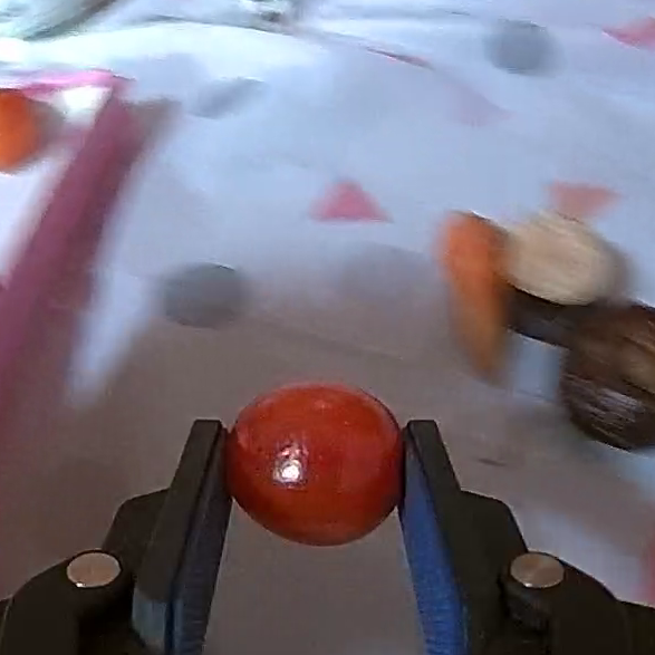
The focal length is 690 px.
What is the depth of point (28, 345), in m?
0.21
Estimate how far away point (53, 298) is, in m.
0.23
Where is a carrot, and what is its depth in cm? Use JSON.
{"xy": [475, 287], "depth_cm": 19.9}
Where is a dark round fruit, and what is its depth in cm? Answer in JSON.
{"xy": [635, 376], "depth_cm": 15.9}
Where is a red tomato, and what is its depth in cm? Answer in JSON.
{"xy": [314, 462], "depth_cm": 10.4}
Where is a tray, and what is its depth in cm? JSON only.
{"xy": [60, 248], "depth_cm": 23.6}
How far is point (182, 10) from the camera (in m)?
0.41
